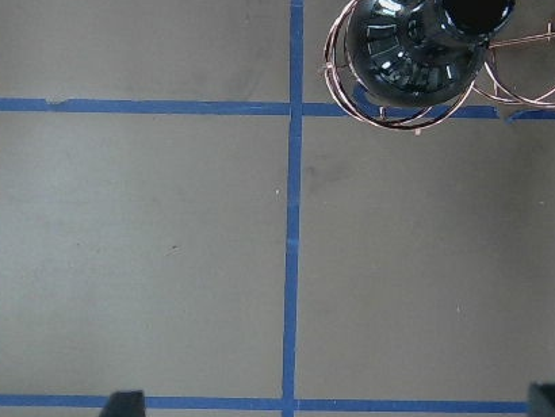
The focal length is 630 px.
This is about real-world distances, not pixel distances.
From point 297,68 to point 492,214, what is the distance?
19.0 centimetres

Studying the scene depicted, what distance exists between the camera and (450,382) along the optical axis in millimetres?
515

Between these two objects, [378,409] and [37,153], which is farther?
[378,409]

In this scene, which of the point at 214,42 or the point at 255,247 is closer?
the point at 214,42

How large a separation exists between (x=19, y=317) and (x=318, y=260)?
9.57 inches

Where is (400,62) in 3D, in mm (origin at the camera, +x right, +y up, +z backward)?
(59, 70, -295)

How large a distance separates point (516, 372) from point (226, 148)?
0.29 metres

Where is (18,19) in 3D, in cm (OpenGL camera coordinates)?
(-19.4, 14.2, -46.4)

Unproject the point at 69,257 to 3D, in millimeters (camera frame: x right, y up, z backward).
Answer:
(-163, -39, -500)

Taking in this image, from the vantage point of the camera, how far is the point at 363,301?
19.79 inches

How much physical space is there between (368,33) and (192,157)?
21.8 cm

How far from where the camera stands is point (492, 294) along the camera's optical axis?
1.638 ft

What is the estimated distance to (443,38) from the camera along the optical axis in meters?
0.23

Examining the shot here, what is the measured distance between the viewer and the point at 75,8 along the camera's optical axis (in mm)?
462

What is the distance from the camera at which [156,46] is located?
466 millimetres

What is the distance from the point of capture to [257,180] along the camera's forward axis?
1.591 feet

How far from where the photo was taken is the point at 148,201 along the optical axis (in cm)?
49.0

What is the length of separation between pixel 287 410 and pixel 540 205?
0.856 ft

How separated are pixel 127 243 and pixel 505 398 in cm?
32.9

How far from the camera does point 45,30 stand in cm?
46.5
